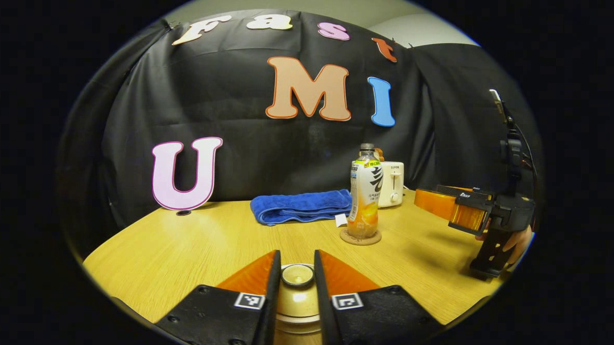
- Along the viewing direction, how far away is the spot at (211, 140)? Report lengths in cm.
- 52.4 cm
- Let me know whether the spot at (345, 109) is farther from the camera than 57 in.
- Nope
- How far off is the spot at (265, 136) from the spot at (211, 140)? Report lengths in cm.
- 20.5 cm
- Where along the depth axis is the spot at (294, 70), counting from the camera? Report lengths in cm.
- 53.3 cm
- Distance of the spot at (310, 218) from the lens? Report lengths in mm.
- 418 mm
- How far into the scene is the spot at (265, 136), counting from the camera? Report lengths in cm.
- 57.8 cm
